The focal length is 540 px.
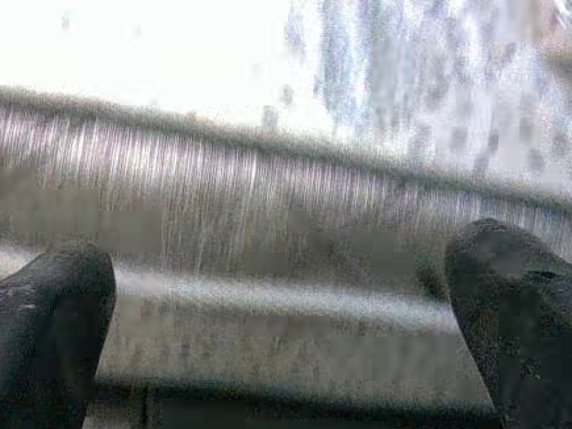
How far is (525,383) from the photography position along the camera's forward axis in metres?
0.077

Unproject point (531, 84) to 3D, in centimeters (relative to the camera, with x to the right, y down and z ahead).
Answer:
(11.2, -5.9, 25.4)

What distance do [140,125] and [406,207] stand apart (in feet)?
0.339

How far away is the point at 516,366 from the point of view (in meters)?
0.079

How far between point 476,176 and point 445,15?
100 millimetres

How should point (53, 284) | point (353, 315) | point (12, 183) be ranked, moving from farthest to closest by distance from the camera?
point (353, 315)
point (12, 183)
point (53, 284)

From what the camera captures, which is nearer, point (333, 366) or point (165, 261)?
point (165, 261)

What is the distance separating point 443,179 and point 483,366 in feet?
0.413

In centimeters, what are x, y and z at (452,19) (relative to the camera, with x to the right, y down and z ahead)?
(8.1, -9.5, 26.9)

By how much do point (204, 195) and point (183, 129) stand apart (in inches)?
0.97

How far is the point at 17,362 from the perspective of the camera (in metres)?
0.060

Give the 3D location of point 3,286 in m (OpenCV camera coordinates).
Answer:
(-0.041, 0.010, 0.074)

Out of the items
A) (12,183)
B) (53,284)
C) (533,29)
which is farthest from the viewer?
(533,29)

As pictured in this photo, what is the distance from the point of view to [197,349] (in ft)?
0.900

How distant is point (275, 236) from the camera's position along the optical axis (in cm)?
20.3

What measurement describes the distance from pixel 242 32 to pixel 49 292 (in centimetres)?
17.4

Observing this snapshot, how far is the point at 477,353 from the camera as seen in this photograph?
9.4cm

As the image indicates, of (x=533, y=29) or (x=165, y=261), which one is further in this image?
(x=533, y=29)

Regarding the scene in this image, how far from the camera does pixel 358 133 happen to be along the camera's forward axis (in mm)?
209

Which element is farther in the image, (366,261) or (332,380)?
(332,380)

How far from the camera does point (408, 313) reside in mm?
235

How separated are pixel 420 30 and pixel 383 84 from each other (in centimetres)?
4.8

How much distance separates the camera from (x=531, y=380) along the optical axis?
0.076m
